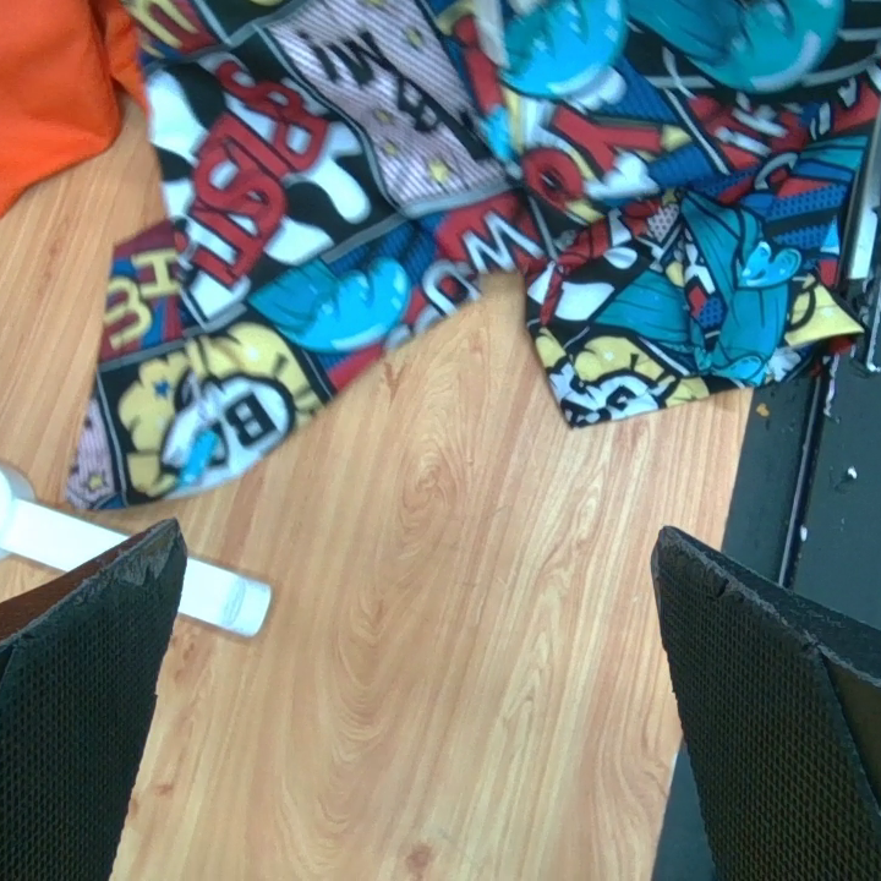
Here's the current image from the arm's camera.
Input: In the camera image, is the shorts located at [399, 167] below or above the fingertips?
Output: Above.
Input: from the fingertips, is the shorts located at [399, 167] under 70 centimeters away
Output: Yes.
